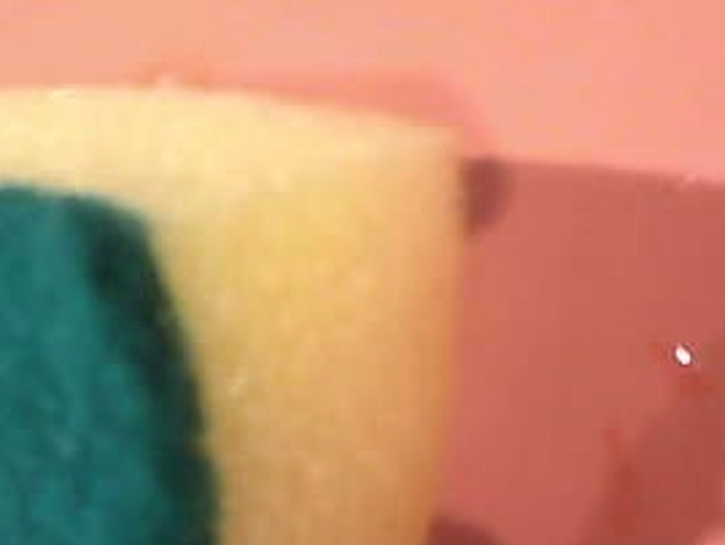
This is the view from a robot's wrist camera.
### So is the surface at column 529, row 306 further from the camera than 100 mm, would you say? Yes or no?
Yes

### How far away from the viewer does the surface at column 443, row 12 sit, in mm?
203 mm

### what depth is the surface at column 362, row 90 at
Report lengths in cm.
20.4 cm

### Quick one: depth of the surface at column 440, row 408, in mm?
175 mm

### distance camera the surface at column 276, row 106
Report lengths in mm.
205 mm

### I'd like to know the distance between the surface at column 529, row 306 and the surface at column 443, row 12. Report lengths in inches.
2.1 in

